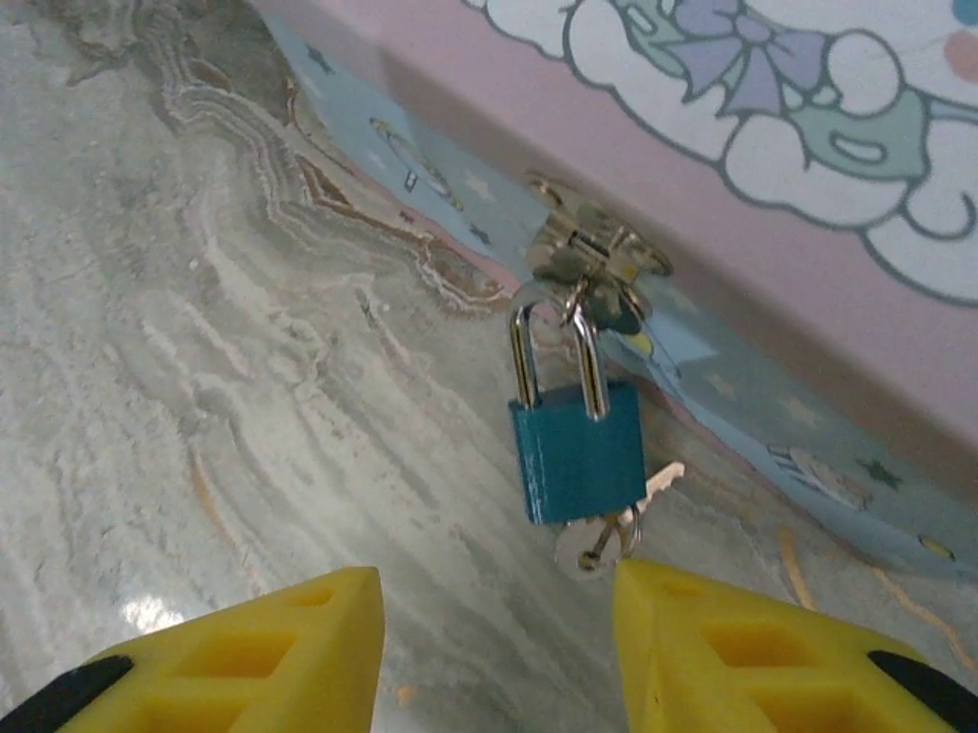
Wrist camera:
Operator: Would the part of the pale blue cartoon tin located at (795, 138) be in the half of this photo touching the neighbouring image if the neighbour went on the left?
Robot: No
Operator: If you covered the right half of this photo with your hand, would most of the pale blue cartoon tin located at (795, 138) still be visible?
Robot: No
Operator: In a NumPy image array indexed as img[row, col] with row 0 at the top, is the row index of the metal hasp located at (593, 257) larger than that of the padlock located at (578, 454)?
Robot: No
